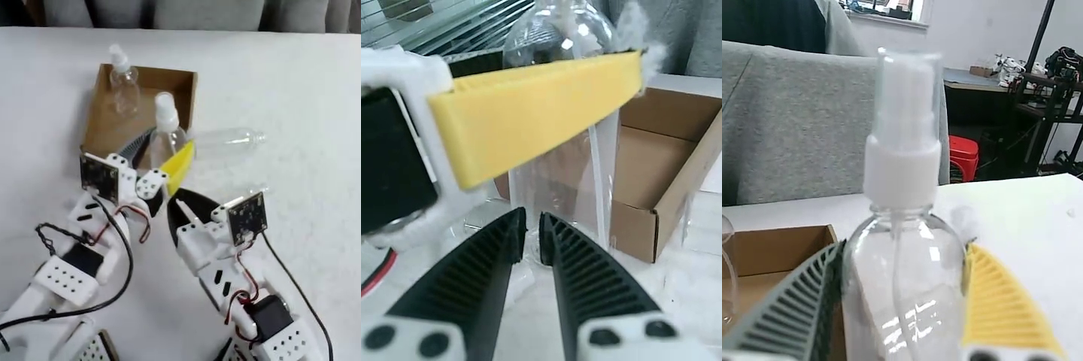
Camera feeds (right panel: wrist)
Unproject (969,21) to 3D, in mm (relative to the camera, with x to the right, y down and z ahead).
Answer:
(456, -1082, 2350)

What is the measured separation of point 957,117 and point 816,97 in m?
1.682

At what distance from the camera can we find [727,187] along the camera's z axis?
443 mm

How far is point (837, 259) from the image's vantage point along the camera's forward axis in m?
0.109

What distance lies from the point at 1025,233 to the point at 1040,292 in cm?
11.7

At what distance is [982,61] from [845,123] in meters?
2.268

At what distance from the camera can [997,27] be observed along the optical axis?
7.914 ft

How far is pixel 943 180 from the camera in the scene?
22.89 inches

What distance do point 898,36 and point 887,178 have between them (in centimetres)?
237.8

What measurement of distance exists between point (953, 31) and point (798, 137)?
7.188 feet

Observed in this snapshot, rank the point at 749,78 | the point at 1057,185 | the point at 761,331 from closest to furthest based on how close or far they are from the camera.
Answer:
the point at 761,331, the point at 749,78, the point at 1057,185

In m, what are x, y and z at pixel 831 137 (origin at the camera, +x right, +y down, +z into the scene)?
(-0.097, -0.058, 0.459)

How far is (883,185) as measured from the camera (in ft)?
0.302

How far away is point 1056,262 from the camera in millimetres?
413

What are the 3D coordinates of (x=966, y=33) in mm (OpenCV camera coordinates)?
(442, -1009, 2380)

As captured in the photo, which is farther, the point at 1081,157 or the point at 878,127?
the point at 1081,157

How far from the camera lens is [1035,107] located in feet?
5.905

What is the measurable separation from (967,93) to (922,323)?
1.982 m

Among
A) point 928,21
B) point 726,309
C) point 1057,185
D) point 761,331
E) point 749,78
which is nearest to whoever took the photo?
point 761,331

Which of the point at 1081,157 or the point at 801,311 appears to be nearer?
the point at 801,311

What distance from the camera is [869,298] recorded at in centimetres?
10.0

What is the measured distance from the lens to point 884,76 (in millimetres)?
84

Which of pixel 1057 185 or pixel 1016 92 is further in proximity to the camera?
pixel 1016 92
